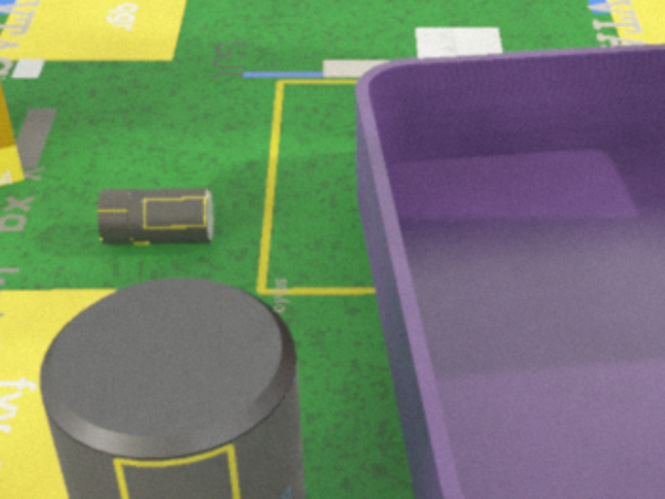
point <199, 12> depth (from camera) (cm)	73
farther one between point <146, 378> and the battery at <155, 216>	battery at <155, 216>
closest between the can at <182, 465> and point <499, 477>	can at <182, 465>
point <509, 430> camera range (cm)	45
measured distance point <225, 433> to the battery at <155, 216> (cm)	24
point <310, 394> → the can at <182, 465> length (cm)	16
